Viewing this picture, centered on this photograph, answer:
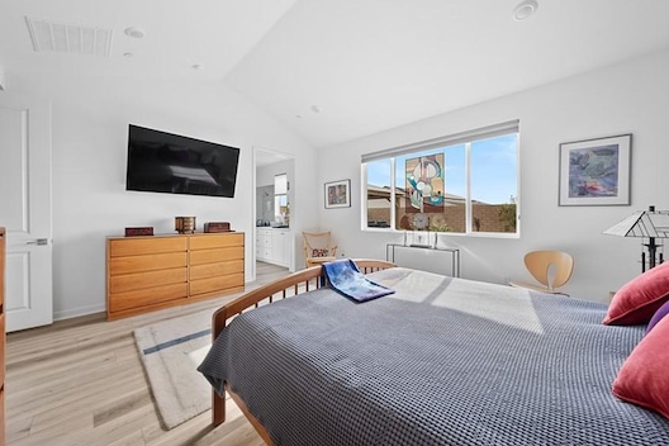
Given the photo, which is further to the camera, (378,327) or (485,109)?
(485,109)

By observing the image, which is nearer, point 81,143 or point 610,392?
point 610,392

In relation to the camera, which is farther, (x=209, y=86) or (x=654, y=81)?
(x=209, y=86)

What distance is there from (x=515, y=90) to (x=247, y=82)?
131 inches

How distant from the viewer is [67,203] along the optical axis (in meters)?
2.87

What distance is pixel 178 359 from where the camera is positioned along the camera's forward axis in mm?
2141

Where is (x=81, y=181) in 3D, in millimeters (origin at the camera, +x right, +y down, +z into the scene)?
(-2842, -465, 2948)

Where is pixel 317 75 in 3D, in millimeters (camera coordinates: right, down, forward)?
(-237, -1861, 3468)

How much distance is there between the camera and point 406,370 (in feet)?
3.23

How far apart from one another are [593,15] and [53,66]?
491cm

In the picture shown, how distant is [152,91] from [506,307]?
4.27m

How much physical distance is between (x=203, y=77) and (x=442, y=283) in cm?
378

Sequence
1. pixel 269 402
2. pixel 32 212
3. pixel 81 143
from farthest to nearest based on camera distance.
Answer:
pixel 81 143 > pixel 32 212 > pixel 269 402

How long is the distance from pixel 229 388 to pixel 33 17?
9.96 ft

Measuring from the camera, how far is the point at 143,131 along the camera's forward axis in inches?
125

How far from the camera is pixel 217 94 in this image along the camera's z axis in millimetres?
3962

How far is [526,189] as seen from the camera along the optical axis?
3235 millimetres

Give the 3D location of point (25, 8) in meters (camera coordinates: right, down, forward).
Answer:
(-2.26, -1.57, 1.85)

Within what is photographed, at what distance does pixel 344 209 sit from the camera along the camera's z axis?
513 centimetres

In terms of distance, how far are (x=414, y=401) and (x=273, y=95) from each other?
4.19 meters

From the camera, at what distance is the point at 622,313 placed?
1352 millimetres

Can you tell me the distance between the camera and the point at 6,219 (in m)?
2.37

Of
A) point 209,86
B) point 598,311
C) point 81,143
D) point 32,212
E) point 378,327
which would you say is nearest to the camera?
point 378,327
